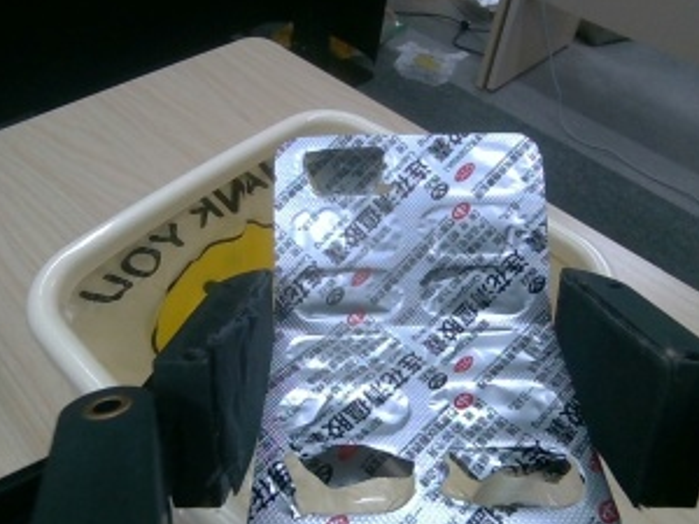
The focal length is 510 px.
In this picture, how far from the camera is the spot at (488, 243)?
8.8 cm
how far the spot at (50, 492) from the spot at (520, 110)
174.2 cm
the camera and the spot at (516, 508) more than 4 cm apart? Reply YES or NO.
YES
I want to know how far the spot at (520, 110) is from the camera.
161.1 cm
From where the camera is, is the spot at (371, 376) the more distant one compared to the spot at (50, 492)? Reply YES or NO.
YES
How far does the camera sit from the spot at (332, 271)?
8.9 cm
